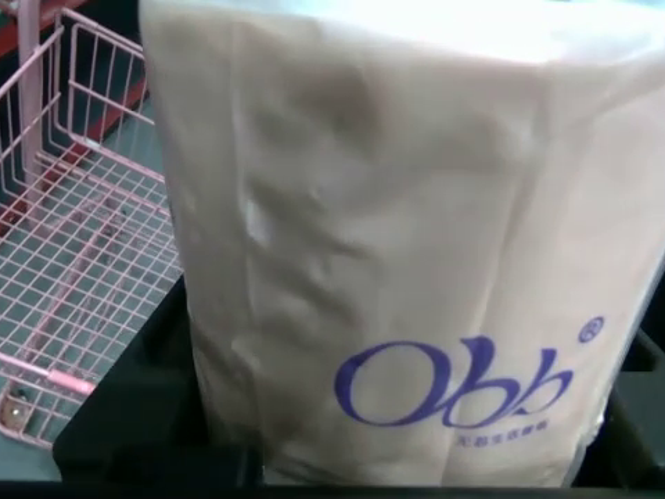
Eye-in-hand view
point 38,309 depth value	1127 mm
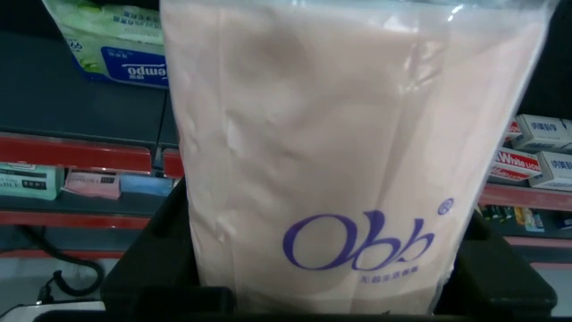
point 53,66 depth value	368 mm
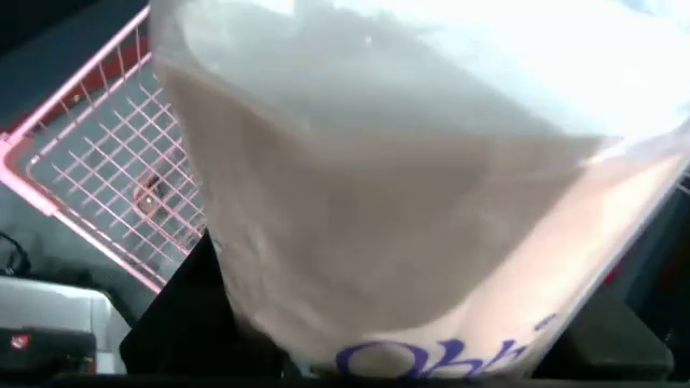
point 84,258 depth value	931 mm
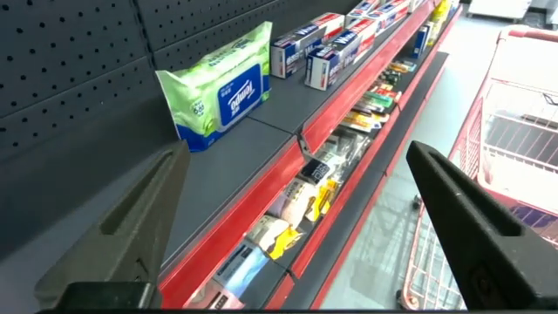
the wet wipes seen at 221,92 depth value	366 mm
